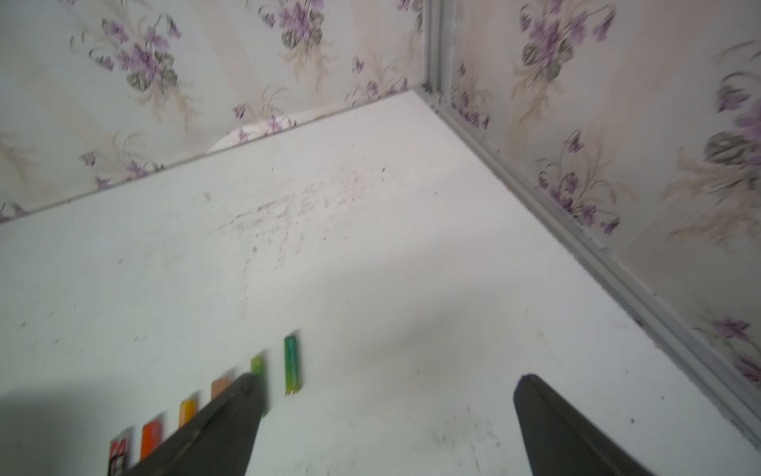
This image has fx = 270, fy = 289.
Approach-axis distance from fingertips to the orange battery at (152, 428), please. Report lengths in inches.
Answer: About 2.3 in.
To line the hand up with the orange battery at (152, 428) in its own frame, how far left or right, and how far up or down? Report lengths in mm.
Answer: The gripper should go 175 mm left and 125 mm down.
